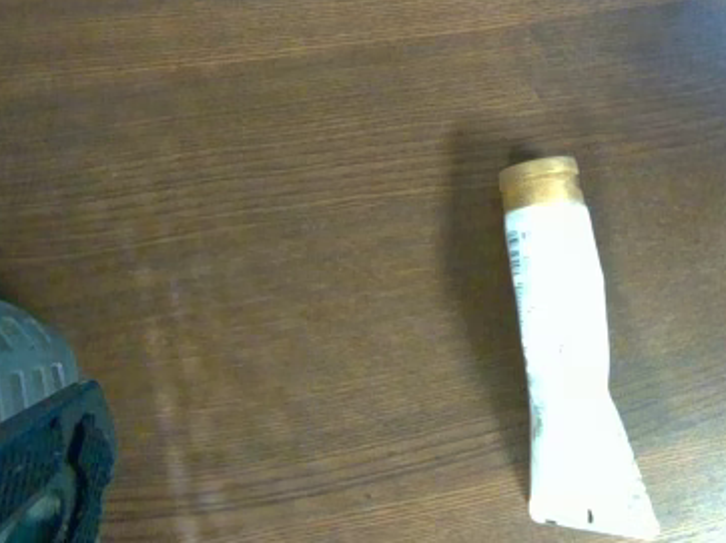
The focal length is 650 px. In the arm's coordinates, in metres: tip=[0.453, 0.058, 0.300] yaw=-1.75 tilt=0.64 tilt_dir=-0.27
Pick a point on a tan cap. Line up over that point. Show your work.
Tan cap: at (540, 181)
Going straight down, the gripper lands at: (403, 328)
Gap right in the image ~ 0.078 m
Gap up in the image ~ 0.086 m
Image right, in the arm's axes = (cos(yaw), sin(yaw)) = (cos(-1.75), sin(-1.75)) = (-0.178, -0.984)
Image up, in the arm's axes = (-sin(yaw), cos(yaw)) = (0.984, -0.178)
Move = gap right * image right + gap up * image up = 0.078 * (-0.178, -0.984) + 0.086 * (0.984, -0.178) = (0.071, -0.092) m
Goal = tip + move = (0.453, 0.058) + (0.071, -0.092) = (0.524, -0.034) m
Length of the move = sqrt(0.071**2 + (-0.092)**2) = 0.116 m
Lined up to begin with (within 0.02 m)? 0.116 >= 0.02, so no
